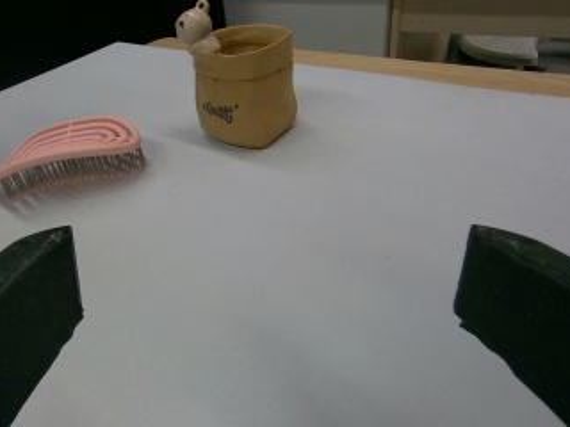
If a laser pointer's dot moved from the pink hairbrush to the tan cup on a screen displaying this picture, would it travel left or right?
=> Right
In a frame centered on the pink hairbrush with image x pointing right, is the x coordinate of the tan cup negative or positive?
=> Positive
